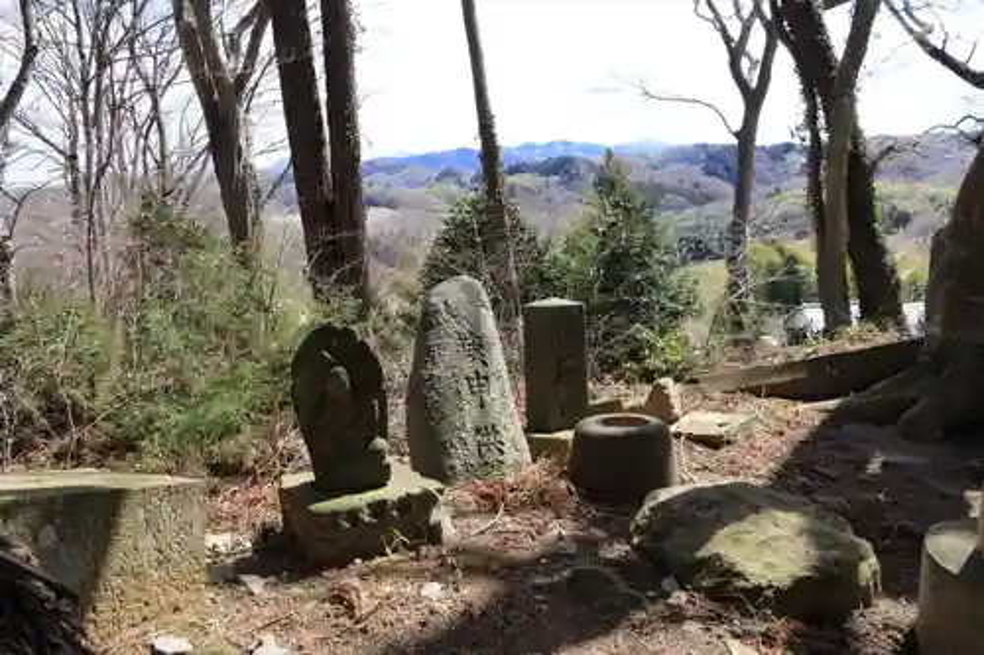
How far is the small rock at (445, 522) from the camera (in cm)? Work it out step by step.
Edge pixels: (444, 505), (444, 544)
Real size ~ 16.9 cm
Size in the image = 544 - 505 = 39 px
Focal length ~ 900 px
Distance from the camera = focal length * real size / size in the image = 900 * 16.9 / 39 = 390.0 cm
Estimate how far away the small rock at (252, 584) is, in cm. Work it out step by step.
Edge pixels: (237, 579), (266, 579)
Real size ~ 11.3 cm
Size in the image = 266 - 237 = 29 px
Distance from the camera = focal length * real size / size in the image = 900 * 11.3 / 29 = 350.7 cm
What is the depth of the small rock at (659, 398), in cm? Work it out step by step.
Edge pixels: (668, 377), (668, 423)
Real size ~ 31.1 cm
Size in the image = 423 - 377 = 46 px
Distance from the camera = focal length * real size / size in the image = 900 * 31.1 / 46 = 608.5 cm
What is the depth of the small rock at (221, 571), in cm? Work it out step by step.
Edge pixels: (207, 574), (236, 574)
Real size ~ 12.1 cm
Size in the image = 236 - 207 = 29 px
Distance from the camera = focal length * real size / size in the image = 900 * 12.1 / 29 = 375.5 cm
